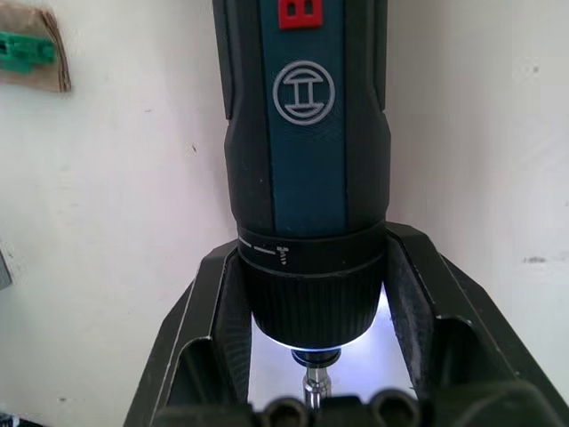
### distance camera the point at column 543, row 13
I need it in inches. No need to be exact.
~3 inches.

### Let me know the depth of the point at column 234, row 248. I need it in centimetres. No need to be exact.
~9 centimetres.

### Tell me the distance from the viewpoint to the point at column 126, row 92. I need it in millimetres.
~128 millimetres.

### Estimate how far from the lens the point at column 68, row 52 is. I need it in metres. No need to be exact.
~0.13 metres.

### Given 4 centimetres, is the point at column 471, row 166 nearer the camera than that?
No.

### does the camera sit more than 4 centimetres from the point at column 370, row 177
Yes.

